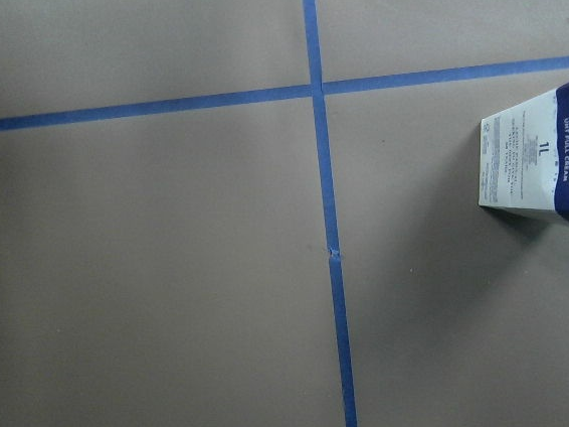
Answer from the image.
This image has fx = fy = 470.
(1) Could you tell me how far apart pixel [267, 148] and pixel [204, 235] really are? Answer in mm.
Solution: The distance is about 88 mm.
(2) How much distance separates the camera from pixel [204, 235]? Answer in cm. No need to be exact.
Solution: Roughly 38 cm from the viewpoint.
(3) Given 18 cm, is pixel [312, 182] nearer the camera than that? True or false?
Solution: False.
